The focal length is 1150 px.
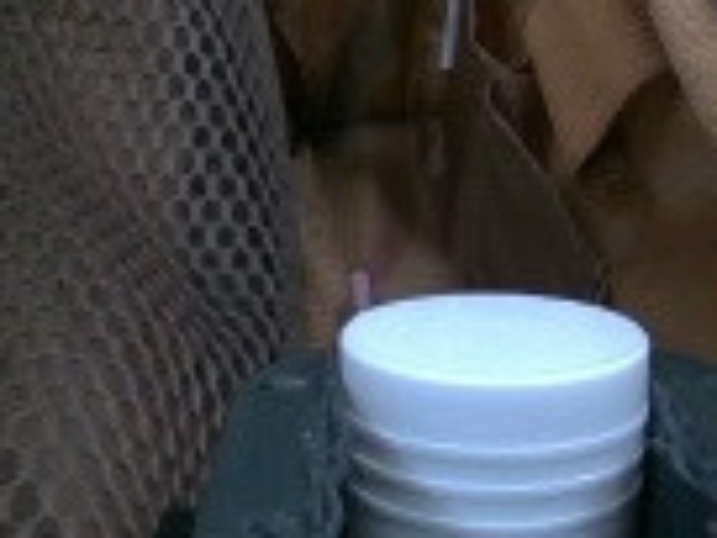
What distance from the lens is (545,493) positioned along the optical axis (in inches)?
3.30

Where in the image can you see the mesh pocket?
[92,245]

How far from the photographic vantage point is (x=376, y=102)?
8.99 inches

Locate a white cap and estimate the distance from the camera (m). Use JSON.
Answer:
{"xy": [492, 514], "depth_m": 0.084}

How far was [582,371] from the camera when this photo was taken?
0.086 metres

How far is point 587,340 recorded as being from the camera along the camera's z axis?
9.2 cm

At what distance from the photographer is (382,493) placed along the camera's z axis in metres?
0.086

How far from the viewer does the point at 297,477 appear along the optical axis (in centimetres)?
8.0

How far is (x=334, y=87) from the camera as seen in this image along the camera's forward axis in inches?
9.04

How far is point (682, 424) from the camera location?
0.088 meters
